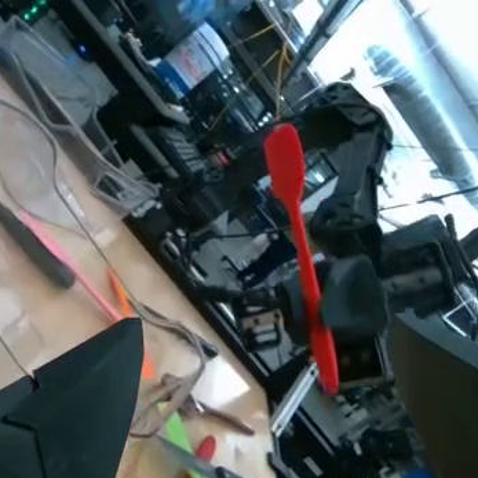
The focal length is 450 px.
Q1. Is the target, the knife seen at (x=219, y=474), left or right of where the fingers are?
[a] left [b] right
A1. a

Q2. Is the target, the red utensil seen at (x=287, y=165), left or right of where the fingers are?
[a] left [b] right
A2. b

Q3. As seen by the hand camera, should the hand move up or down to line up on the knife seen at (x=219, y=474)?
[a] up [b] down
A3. b

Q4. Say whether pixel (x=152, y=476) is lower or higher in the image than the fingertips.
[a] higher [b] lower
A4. b

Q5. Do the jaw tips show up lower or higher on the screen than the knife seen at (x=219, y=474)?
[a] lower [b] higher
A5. b

